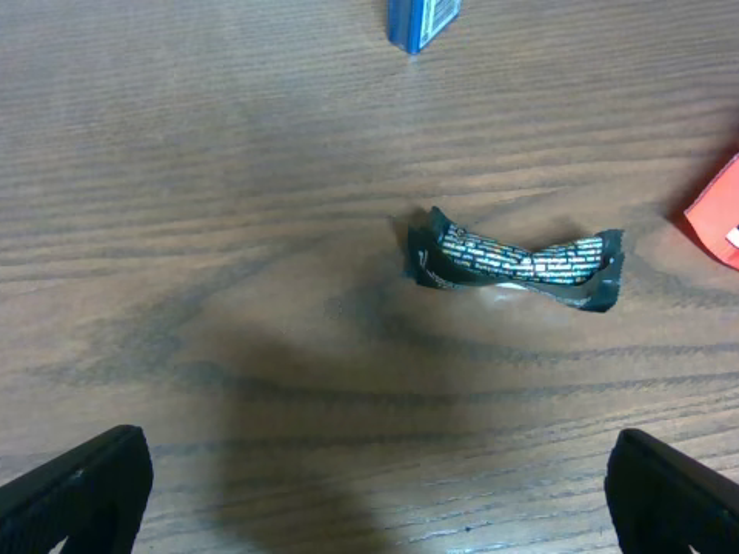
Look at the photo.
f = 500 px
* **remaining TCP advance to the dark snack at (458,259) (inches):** 3.7
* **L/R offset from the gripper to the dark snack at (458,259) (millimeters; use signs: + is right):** +31
